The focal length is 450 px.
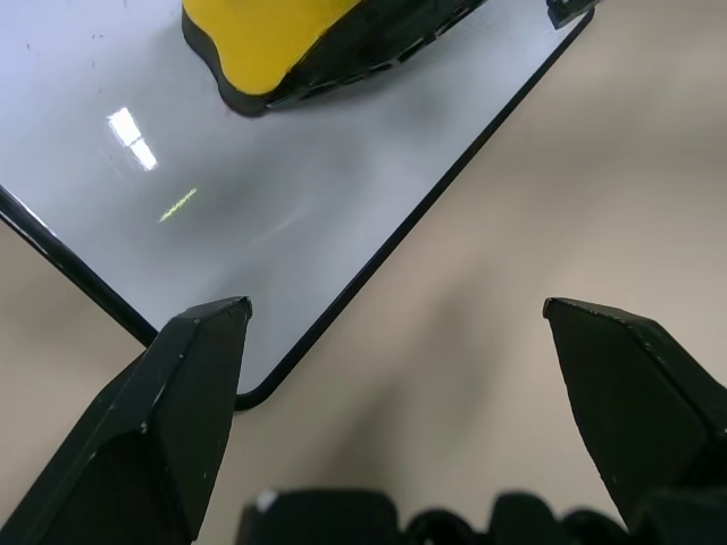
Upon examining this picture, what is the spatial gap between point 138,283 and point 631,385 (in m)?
0.112

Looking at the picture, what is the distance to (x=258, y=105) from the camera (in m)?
0.134

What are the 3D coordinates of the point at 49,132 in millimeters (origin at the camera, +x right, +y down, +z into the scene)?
(-77, -35, 108)

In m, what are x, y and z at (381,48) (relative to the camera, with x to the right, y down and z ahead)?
(0.005, -0.061, 0.119)

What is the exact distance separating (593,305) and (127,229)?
11.3cm

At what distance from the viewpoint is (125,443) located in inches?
2.28

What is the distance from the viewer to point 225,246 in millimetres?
129

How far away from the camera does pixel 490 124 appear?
0.191 metres

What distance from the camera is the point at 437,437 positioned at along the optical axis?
14.3 cm

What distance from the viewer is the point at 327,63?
12.0 cm

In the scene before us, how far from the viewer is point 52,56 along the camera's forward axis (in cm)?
11.1

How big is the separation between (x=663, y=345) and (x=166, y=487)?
0.258 feet

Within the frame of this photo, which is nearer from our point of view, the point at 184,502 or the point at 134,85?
the point at 184,502

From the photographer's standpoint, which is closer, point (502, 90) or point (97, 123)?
point (97, 123)

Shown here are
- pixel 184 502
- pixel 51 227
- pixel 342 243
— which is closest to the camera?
pixel 184 502

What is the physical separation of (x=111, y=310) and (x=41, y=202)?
0.030 meters

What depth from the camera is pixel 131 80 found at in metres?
0.121

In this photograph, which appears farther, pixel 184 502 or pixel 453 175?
pixel 453 175

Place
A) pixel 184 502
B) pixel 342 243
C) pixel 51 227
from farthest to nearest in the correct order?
1. pixel 342 243
2. pixel 51 227
3. pixel 184 502

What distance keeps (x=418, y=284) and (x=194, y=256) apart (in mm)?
76

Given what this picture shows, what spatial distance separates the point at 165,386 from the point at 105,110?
0.291ft

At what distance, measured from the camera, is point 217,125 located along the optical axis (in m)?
0.132

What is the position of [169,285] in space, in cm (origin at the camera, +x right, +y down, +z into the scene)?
(-5.2, 0.3, 12.0)
